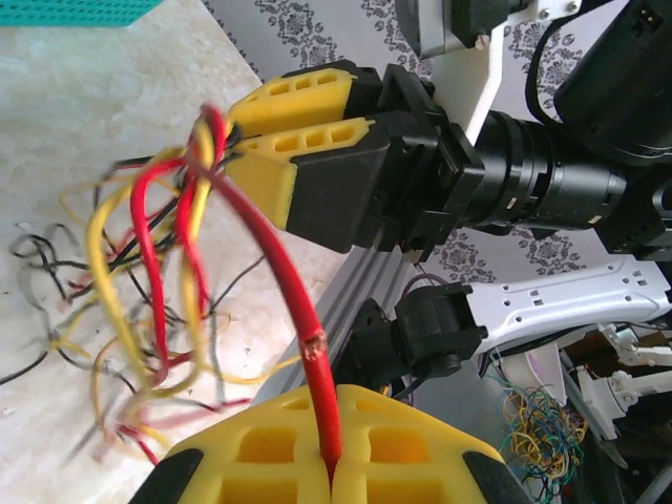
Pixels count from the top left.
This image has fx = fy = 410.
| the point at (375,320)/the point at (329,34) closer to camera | The point at (375,320) |
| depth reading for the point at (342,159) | 16 cm |
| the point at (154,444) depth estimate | 28 cm |
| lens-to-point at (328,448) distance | 6 cm |
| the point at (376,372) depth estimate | 46 cm |
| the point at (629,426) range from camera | 122 cm |
